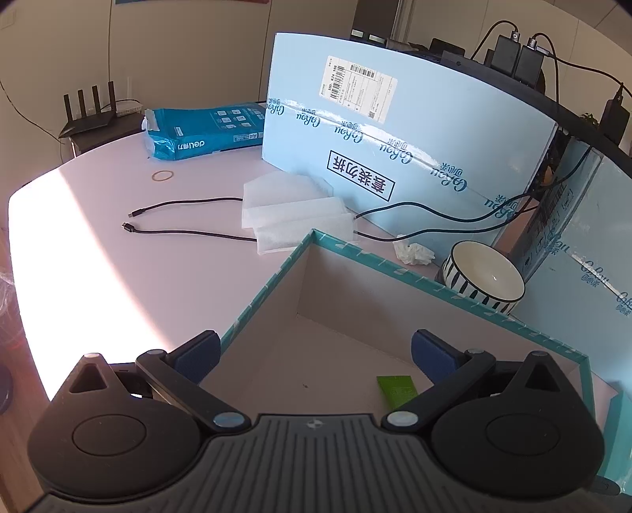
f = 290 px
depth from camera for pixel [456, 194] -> 35.9 centimeters
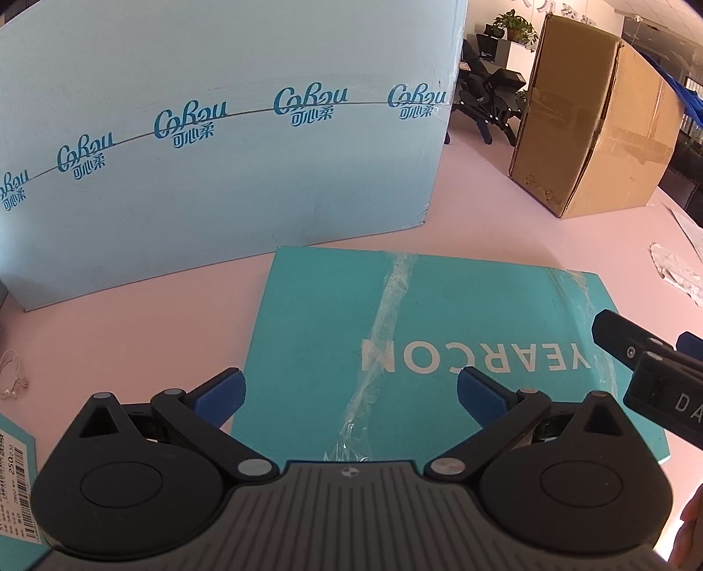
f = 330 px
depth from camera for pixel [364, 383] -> 18.3 centimeters
